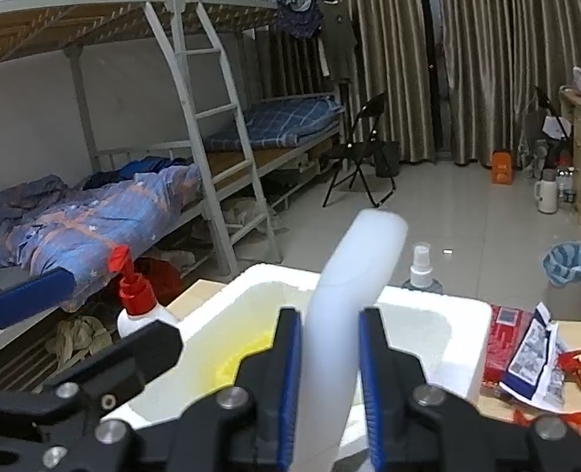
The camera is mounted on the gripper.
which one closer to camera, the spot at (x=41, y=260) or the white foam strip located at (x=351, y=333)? The white foam strip located at (x=351, y=333).
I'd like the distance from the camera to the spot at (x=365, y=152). 292.8 centimeters.
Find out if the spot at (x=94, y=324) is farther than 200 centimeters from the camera No.
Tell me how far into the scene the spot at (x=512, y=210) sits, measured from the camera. 234.4 centimeters.
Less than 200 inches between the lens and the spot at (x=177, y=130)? Yes.
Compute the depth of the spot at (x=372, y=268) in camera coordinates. 12.9 centimeters.
